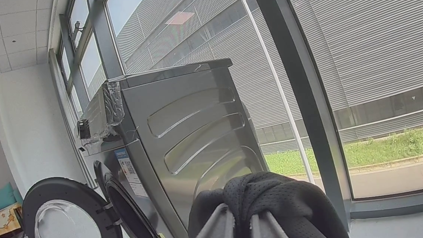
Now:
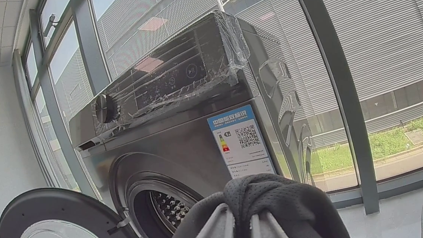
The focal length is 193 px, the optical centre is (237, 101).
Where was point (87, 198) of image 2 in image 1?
[82, 186]
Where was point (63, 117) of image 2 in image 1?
hidden
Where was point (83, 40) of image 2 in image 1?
[102, 47]
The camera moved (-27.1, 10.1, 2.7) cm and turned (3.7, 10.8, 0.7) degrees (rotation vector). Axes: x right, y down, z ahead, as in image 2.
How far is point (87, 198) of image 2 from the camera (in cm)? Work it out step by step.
Same point in image 1: (82, 186)
Lens distortion: too large to triangulate
Depth ≈ 41.0 cm
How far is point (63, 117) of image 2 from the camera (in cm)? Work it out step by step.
Same point in image 1: hidden, so can't triangulate
Depth ≈ 194.6 cm
